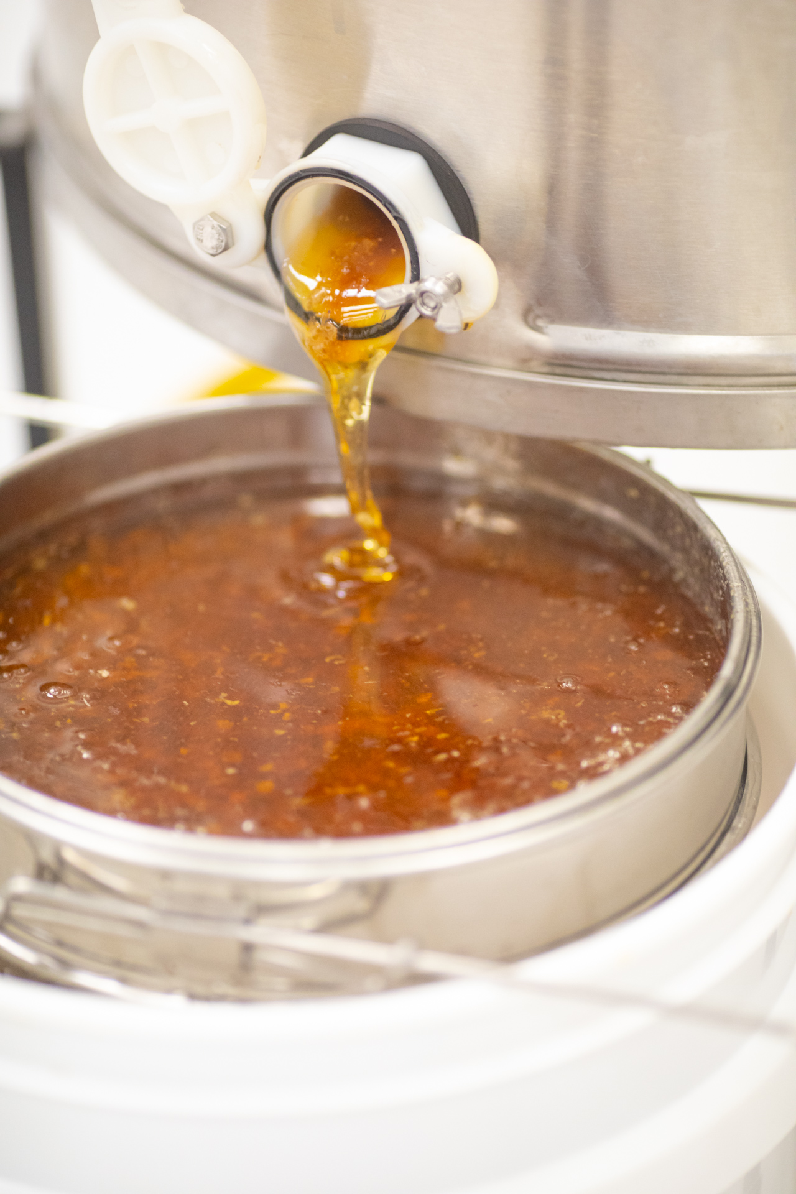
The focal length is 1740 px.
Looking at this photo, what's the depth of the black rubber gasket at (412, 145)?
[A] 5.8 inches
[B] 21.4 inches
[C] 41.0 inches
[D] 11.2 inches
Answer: B
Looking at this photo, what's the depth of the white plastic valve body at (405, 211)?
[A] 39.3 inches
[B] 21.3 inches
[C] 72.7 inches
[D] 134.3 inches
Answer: B
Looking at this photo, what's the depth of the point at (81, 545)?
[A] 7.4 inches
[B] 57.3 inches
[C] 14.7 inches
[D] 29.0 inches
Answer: D
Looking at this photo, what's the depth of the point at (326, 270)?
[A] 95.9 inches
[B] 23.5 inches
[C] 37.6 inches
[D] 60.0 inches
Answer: B
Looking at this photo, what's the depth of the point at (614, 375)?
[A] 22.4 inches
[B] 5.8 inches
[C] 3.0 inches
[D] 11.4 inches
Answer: A
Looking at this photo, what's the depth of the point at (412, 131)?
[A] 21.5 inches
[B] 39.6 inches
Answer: A
